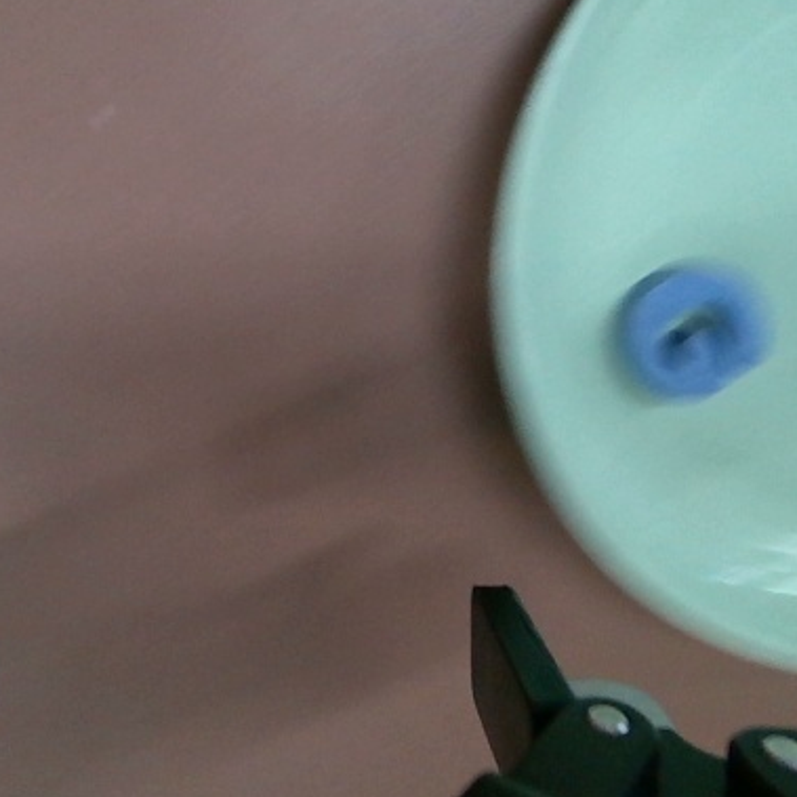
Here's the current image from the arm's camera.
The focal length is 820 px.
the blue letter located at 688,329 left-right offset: right: 10.7cm
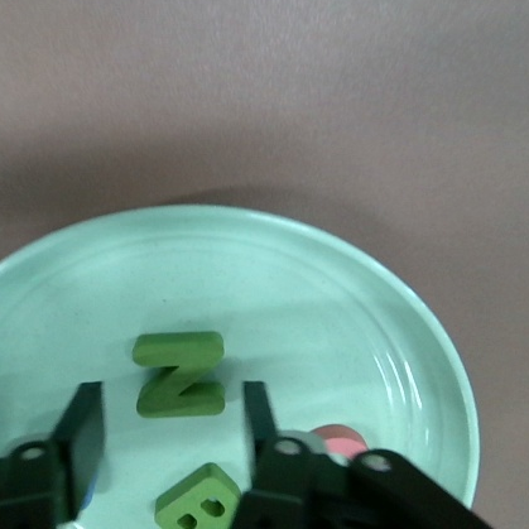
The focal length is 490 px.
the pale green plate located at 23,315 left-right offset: left: 5.1cm
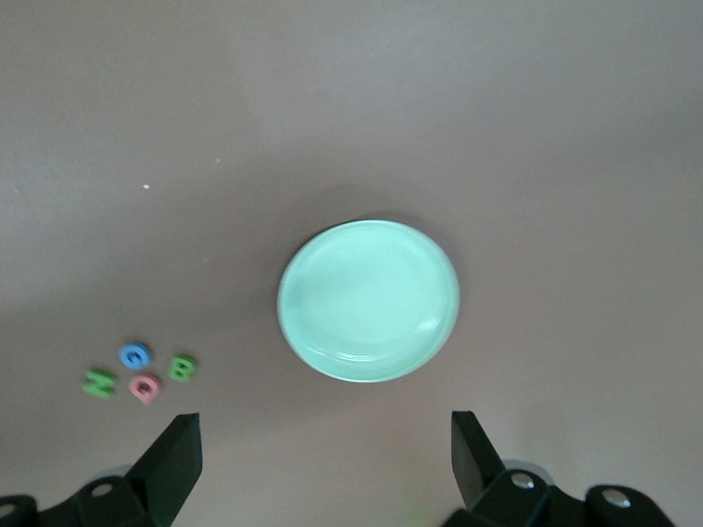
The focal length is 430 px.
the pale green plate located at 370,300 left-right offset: right: 3.3cm
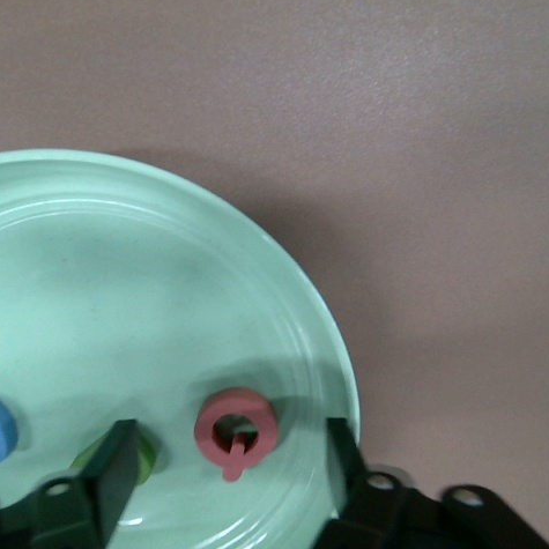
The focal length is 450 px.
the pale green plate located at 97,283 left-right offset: left: 4.9cm
